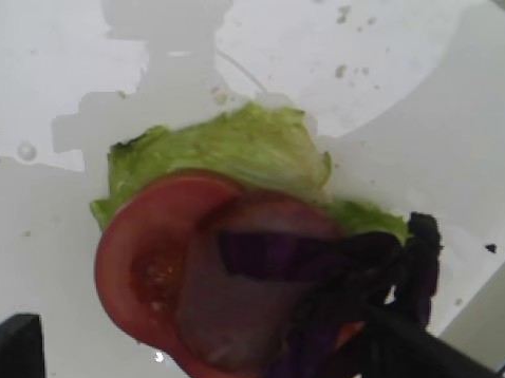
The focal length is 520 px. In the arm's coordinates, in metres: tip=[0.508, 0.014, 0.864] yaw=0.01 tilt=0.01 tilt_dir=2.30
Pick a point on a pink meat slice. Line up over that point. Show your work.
Pink meat slice: at (231, 317)
Where the gripper would land: (203, 287)
Error right in the image ≈ 0.008 m
Error up in the image ≈ -0.011 m
Image right, in the arm's axes = (cos(yaw), sin(yaw)) = (cos(0.01), sin(0.01)) = (1.000, 0.010)
Image up, in the arm's axes = (-sin(yaw), cos(yaw)) = (-0.010, 1.000)
Move = error right × image right + error up × image up = 0.008 × (1.000, 0.010) + (-0.011) × (-0.010, 1.000) = (0.008, -0.011) m
New position = tip + move = (0.508, 0.014) + (0.008, -0.011) = (0.516, 0.003) m
Length of the move = √(0.008² + (-0.011)²) = 0.014 m
Lined up already (within 0.02 m)? 0.014 < 0.02, so yes
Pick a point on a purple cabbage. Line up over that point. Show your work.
Purple cabbage: at (353, 271)
Where the gripper would land: (203, 287)
Error right in the image ≈ 0.040 m
Error up in the image ≈ 0.009 m
Image right, in the arm's axes = (cos(yaw), sin(yaw)) = (cos(0.01), sin(0.01)) = (1.000, 0.010)
Image up, in the arm's axes = (-sin(yaw), cos(yaw)) = (-0.010, 1.000)
Move = error right × image right + error up × image up = 0.040 × (1.000, 0.010) + 0.009 × (-0.010, 1.000) = (0.040, 0.009) m
New position = tip + move = (0.508, 0.014) + (0.040, 0.009) = (0.548, 0.023) m
Length of the move = √(0.040² + 0.009²) = 0.041 m
Lined up already (within 0.02 m)? 0.041 ≥ 0.02, so no
